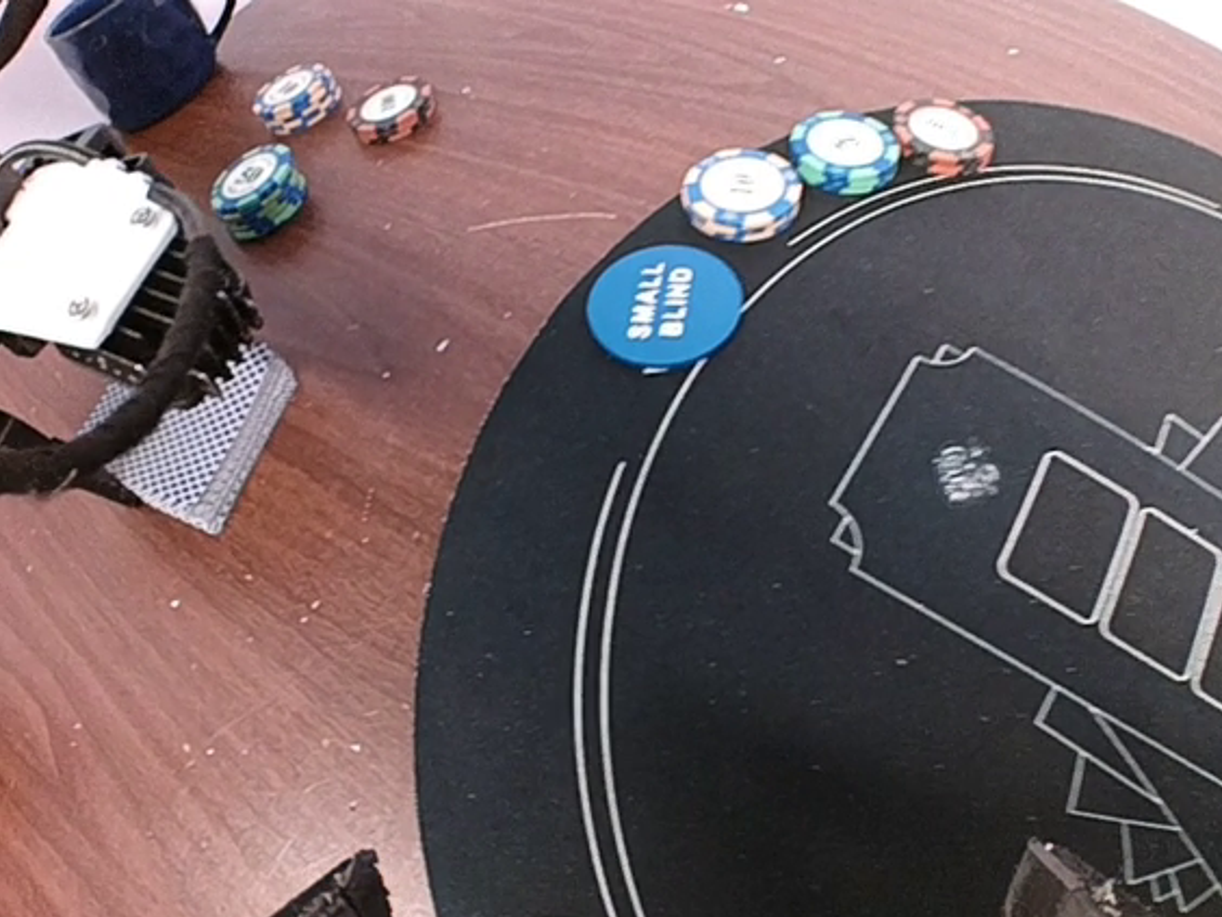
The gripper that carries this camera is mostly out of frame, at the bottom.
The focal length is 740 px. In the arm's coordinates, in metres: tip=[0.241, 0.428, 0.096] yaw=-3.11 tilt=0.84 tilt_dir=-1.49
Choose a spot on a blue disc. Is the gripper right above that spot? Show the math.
Blue disc: at (668, 304)
Where the gripper would land: (725, 872)
Gap right in the image ≈ -0.013 m
Gap up in the image ≈ 0.164 m
Image right, in the arm's axes = (cos(yaw), sin(yaw)) = (cos(-3.11), sin(-3.11)) = (-1.000, -0.032)
Image up, in the arm's axes = (-sin(yaw), cos(yaw)) = (0.032, -1.000)
Move = gap right × image right + gap up × image up = -0.013 × (-1.000, -0.032) + 0.164 × (0.032, -1.000) = (0.018, -0.164) m
Target = tip + move = (0.241, 0.428) + (0.018, -0.164) = (0.259, 0.264) m
Length of the move = √(0.018² + (-0.164)²) = 0.165 m
Lined up (within 0.02 m)? 0.165 ≥ 0.02, so no
